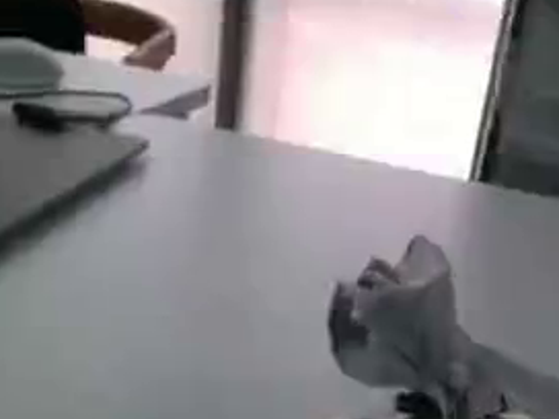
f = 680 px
Report the depth value at the surface at (535,128).
A. 316.8 inches B. 45.5 inches C. 165.9 inches D. 86.9 inches
Answer:
B
Report the depth value at the surface at (276,200).
A. 29.7 inches B. 20.3 inches C. 13.8 inches
Answer:
B
Report the depth value at the surface at (64,280).
A. 14.6 inches B. 8.3 inches
Answer:
A
Report the depth value at the surface at (549,37).
A. 77.7 inches B. 54.1 inches
Answer:
B
